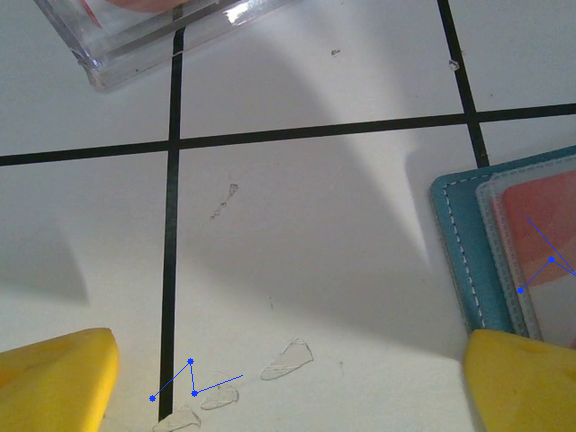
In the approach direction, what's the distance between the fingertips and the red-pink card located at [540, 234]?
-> 1.5 cm
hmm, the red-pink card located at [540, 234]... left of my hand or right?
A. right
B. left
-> A. right
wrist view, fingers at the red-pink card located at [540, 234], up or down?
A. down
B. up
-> B. up
